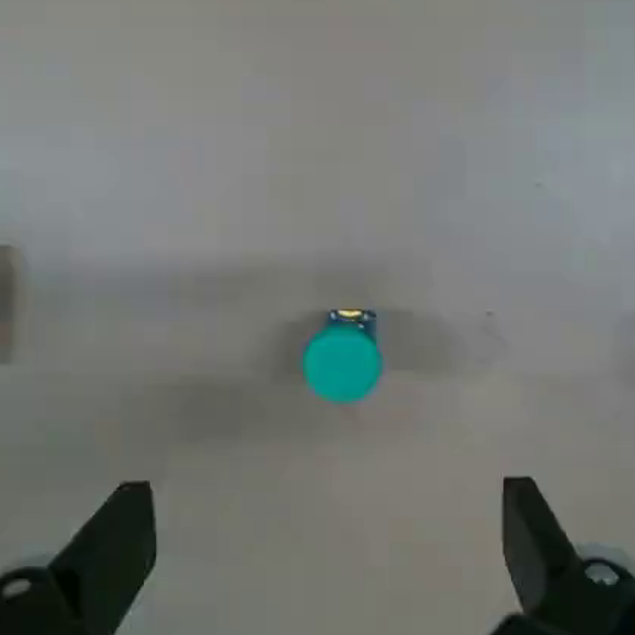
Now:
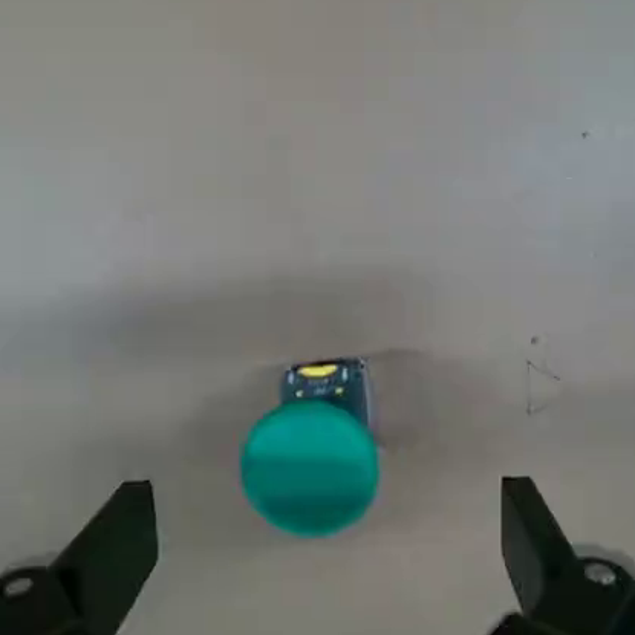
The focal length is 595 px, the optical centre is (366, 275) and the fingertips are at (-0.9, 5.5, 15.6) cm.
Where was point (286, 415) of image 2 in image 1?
[330, 336]
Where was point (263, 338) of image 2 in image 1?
[312, 291]
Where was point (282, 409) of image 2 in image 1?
[327, 331]
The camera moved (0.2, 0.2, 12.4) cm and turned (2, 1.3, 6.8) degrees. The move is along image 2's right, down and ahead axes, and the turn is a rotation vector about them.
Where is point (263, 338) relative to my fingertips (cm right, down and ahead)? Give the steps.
Same point in image 1: (312, 291)
Lens distortion: small
Corrected for the turn = (312, 291) rotated by (-2, -1.3, -6.8) degrees = (302, 319)
Parallax in x = 302 - 263 = 39 px
Pixels from centre = 302 - 366 = -64 px
Depth = (focal length · move right - pixels from centre · move ahead) / parallax = (595 · 0.2 - (-64) · 12.4) / 39 = (119 - (-793.6)) / 39 = 912.6 / 39 = 23.4 cm
Right of the camera = (x - centre x) · depth / focal length = (263 - 366) · 23.4 / 595 = -4.1 cm
Down from the camera = (y - centre y) · depth / focal length = (338 - 275) · 23.4 / 595 = 2.5 cm
From the fingertips = (right, down, depth) - fingertips = (-4.1, 2.5, 23.4) - (-0.9, 5.5, 15.6) = (-3.2, -3.0, 7.8) cm
Between the fingers? no
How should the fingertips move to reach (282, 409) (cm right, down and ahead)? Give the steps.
Same point in image 1: (327, 331)
Lens distortion: small
Corrected for the turn = (327, 331) rotated by (-2, -1.3, -6.8) degrees = (321, 357)
Parallax in y = 357 - 409 = -52 px
Pixels from centre = 357 - 275 = 82 px
Depth = (focal length · move down - pixels from centre · move ahead) / parallax = (595 · 0.2 - 82 · 12.4) / (-52) = (119 - 1016.8) / (-52) = -897.8 / (-52) = 17.3 cm
Right of the camera = (x - centre x) · depth / focal length = (282 - 366) · 17.3 / 595 = -2.4 cm
Down from the camera = (y - centre y) · depth / focal length = (409 - 275) · 17.3 / 595 = 3.9 cm
From the fingertips = (right, down, depth) - fingertips = (-2.4, 3.9, 17.3) - (-0.9, 5.5, 15.6) = (-1.5, -1.6, 1.7) cm
Between the fingers? no
